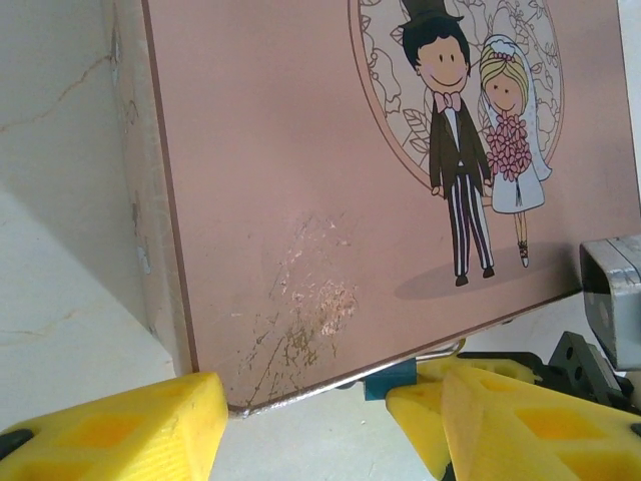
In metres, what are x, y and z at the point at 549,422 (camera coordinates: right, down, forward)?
(0.040, 0.032, 0.069)

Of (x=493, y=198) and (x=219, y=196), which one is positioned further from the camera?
(x=493, y=198)

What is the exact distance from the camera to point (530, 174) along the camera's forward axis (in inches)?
6.42

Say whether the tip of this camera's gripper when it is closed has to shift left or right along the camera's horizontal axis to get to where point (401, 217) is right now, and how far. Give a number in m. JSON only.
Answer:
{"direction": "right", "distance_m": 0.024}

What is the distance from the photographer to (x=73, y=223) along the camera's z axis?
152 mm

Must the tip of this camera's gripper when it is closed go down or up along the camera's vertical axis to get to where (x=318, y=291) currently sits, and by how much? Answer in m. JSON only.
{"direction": "up", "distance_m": 0.021}

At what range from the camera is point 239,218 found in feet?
0.324

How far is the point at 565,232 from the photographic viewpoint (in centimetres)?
17.5

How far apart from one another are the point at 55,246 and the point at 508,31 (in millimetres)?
197

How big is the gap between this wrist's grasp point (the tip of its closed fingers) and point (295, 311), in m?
0.022

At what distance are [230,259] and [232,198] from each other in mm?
15

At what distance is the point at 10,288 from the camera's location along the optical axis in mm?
141

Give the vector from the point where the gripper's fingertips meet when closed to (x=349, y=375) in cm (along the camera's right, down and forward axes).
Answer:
(0.7, 0.5, 2.1)

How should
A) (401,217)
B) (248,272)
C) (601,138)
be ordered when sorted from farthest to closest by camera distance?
1. (601,138)
2. (401,217)
3. (248,272)

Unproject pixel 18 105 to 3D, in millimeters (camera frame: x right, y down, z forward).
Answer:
(-112, -50, 144)

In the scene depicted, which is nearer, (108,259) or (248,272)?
(248,272)

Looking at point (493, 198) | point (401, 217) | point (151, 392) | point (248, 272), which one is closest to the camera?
point (151, 392)

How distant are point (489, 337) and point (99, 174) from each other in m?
0.255

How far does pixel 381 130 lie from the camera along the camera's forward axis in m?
0.123

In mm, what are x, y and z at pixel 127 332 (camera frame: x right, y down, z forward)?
(-79, 38, 160)

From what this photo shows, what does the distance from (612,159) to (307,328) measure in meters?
0.190

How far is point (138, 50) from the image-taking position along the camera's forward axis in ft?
0.291

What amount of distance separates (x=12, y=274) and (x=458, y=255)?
0.528 ft

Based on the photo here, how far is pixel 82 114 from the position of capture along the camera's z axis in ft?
0.506

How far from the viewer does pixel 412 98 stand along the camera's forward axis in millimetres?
130

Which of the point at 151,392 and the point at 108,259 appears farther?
the point at 108,259

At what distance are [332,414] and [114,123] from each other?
174 mm
